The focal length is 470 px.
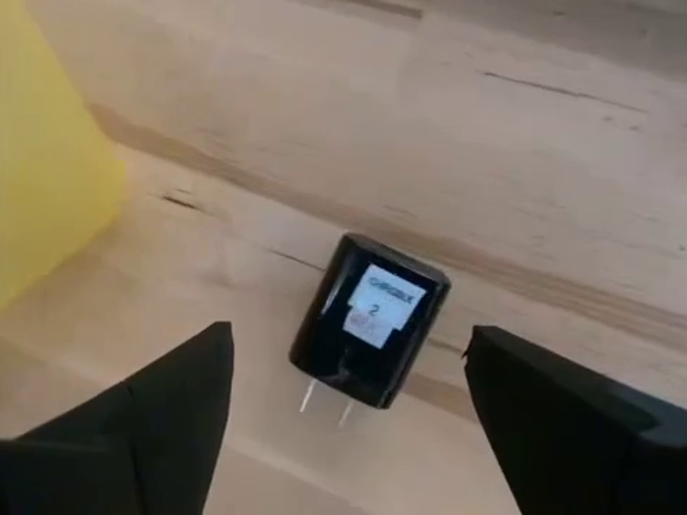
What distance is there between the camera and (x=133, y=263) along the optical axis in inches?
6.73

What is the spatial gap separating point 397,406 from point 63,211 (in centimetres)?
14.4

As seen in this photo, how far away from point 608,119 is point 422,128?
0.179 ft

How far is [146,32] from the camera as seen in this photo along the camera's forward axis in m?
0.164

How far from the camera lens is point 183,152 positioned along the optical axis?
6.51 inches

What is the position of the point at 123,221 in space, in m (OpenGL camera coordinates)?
(-0.084, 0.014, -0.171)

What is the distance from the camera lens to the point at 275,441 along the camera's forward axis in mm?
168

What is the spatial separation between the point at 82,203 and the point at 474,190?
142 millimetres

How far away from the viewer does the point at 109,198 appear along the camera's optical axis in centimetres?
17.0

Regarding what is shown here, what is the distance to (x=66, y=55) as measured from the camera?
0.169 m

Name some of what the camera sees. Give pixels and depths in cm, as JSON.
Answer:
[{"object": "tiny black block", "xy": [368, 322], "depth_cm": 12.6}]

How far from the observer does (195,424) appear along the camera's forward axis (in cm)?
7.7

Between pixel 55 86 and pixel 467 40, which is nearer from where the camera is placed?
pixel 467 40

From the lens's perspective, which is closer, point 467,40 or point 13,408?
point 467,40

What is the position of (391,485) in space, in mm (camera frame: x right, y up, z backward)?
(16, -80, -162)

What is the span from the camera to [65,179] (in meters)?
0.169
